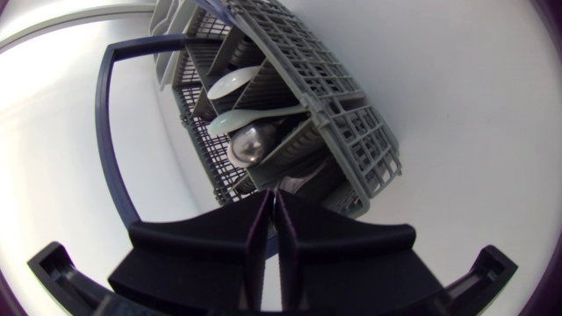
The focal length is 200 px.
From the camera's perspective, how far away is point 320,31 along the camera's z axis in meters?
0.200

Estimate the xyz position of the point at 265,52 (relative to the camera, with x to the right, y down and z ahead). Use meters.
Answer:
(-0.004, -0.056, 0.113)

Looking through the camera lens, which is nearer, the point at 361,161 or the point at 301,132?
the point at 361,161

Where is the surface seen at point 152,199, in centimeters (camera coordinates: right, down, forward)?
(-40.2, 18.9, 56.0)

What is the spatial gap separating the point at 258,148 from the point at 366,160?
7.8cm

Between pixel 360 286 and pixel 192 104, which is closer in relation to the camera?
pixel 360 286

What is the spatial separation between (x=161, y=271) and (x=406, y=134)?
0.208 metres

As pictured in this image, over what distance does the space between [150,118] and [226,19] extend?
2.343 feet

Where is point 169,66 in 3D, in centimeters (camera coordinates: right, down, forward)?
(-25.1, -18.8, 41.4)

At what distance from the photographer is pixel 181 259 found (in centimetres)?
3.9

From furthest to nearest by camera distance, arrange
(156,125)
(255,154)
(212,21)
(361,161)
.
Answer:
(156,125) → (212,21) → (255,154) → (361,161)

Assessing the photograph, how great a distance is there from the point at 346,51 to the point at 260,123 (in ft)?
0.410

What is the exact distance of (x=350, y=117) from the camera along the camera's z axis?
119 millimetres

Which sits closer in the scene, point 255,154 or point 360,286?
point 360,286

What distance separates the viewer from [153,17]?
1.554 ft

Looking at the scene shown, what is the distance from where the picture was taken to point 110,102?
0.593m

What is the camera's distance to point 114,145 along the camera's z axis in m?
0.550

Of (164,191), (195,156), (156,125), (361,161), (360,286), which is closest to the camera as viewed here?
(360,286)

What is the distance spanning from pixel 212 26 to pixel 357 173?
0.672 feet

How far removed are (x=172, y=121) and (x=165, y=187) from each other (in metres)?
0.229

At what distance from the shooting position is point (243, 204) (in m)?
0.081

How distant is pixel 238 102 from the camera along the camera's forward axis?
0.506ft

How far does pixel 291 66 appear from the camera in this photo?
0.362ft
